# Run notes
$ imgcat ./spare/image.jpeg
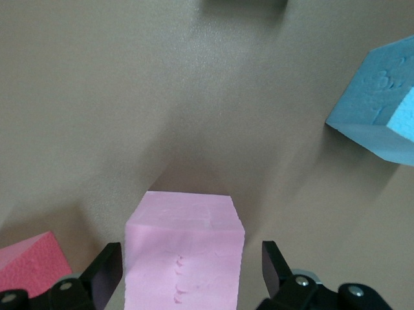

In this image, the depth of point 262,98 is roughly 0.179 metres.
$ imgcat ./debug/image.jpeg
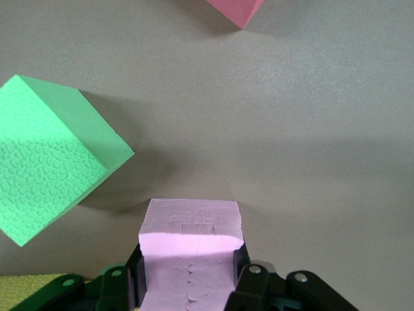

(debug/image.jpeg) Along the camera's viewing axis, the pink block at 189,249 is 0.126 metres out.
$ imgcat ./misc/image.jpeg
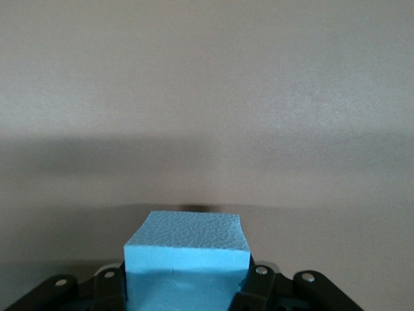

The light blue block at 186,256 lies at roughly 0.110 metres from the camera.
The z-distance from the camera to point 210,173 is 0.197 metres.
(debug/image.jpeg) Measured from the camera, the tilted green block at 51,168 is 0.116 metres away.
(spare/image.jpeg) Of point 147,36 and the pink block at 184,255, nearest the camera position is the pink block at 184,255.
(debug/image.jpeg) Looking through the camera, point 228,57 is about 0.172 metres away.
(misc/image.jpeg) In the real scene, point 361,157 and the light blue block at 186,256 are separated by 0.162 metres, point to point.
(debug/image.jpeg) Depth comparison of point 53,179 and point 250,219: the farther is point 250,219.
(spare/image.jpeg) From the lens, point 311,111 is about 0.182 metres away.
